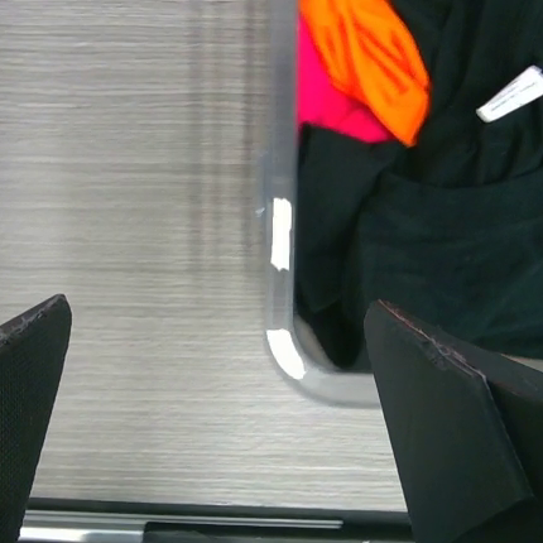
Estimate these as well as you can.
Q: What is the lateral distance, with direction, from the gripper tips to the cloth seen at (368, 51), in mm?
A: 79 mm to the right
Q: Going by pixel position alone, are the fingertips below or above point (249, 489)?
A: above
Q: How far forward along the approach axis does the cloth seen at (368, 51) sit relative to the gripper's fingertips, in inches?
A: 7.0 in
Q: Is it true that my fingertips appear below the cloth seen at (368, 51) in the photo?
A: yes
